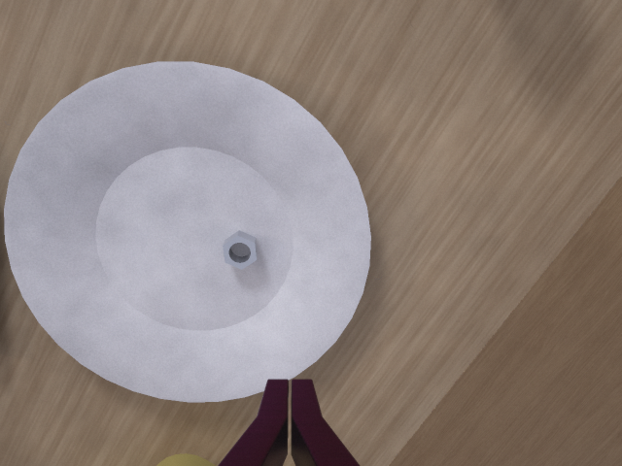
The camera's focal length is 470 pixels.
Compute the depth of the spot at pixel [13, 141] in camera coordinates. Round it. Tell me briefly.
The depth is 22 cm.
Depth estimate for the plate at [161, 222], please. Round it. Tell me briefly.
The depth is 24 cm.
Depth estimate for the nut at [236, 259], please. Round it. Tell me briefly.
Maybe 24 cm.
Distance of the spot at pixel [500, 362] from the lens? Round it. Tell me briefly.
134 cm, roughly.
